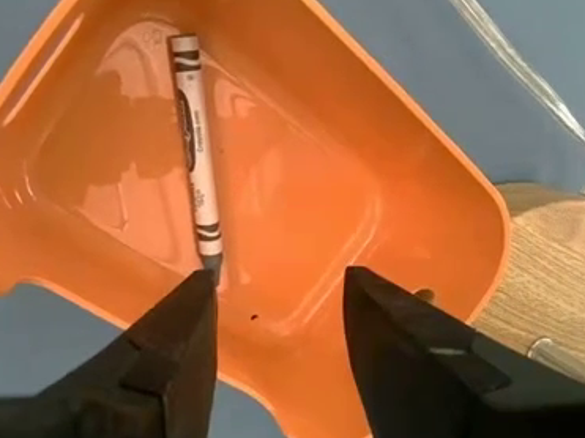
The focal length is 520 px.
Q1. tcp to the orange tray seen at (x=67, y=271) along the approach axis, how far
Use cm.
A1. Roughly 4.3 cm.

